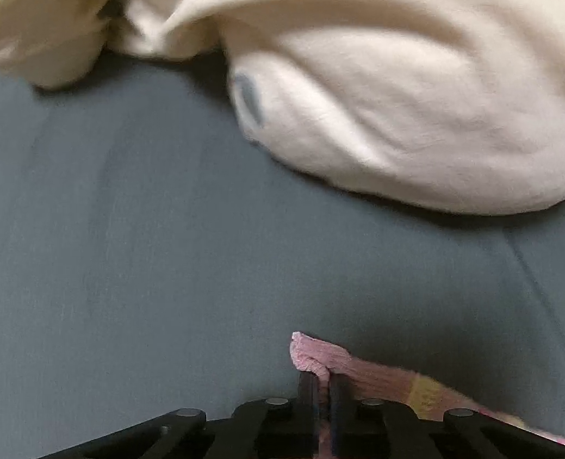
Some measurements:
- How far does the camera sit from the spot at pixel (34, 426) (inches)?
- Roughly 6.5 inches from the viewpoint.
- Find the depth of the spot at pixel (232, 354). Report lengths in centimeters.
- Estimated at 19.0 centimeters.
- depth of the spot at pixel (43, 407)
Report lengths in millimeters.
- Close to 171 millimeters.
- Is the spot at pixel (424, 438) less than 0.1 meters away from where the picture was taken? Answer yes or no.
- yes
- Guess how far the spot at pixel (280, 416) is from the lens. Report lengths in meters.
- About 0.094 meters from the camera.
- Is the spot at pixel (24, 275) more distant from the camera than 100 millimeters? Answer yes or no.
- yes
